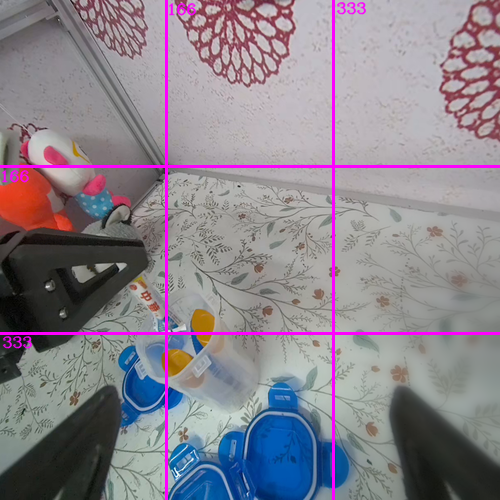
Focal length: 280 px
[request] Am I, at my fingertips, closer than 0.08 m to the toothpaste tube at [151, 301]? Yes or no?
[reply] No.
